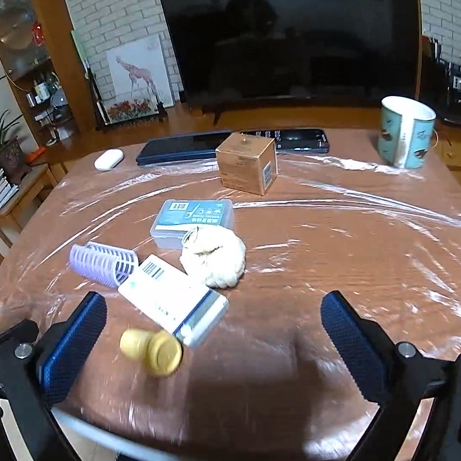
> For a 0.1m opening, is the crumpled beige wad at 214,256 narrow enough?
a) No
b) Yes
b
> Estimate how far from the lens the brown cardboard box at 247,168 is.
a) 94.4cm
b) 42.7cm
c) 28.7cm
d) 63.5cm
c
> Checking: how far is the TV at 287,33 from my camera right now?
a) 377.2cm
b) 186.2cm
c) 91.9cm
c
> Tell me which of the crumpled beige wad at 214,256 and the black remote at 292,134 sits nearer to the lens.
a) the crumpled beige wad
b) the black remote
a
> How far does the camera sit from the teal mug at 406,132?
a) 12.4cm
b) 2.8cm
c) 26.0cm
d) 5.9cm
c
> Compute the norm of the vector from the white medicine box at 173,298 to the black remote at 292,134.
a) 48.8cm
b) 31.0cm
b
